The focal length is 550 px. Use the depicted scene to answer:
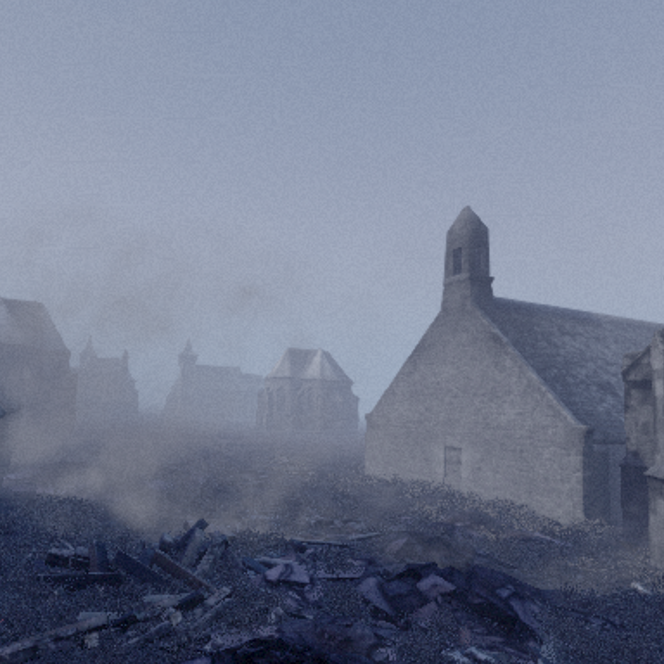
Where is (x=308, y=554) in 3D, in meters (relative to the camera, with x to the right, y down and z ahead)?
(-0.58, 5.11, 12.56)

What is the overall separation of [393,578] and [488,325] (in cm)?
1589

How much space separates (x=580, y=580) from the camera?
1121cm

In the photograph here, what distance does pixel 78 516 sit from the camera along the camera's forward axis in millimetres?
14154

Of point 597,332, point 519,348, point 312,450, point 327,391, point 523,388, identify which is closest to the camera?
point 523,388

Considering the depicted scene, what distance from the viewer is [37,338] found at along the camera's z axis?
1903 inches

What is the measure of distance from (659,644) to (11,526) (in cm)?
1338

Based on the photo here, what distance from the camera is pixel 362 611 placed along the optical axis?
9061 millimetres

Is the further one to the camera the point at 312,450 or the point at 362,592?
the point at 312,450

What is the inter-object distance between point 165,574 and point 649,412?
13292mm

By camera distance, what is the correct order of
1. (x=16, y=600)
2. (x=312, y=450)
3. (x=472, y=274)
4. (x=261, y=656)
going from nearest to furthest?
(x=261, y=656) → (x=16, y=600) → (x=472, y=274) → (x=312, y=450)

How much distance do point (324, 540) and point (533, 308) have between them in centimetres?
1839

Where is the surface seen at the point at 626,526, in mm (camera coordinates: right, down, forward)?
(7920, 5329, 15759)

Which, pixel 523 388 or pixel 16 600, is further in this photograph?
pixel 523 388

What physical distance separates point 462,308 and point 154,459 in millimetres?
19647

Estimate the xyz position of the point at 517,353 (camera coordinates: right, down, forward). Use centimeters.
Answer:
(719, 90, 2255)

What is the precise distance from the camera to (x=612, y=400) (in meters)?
22.7

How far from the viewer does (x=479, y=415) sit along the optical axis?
78.1ft

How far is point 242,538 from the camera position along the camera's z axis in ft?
40.9

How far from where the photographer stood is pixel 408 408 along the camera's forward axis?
28074 millimetres

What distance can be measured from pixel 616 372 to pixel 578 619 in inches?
719

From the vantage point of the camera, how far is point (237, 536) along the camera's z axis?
13022 mm
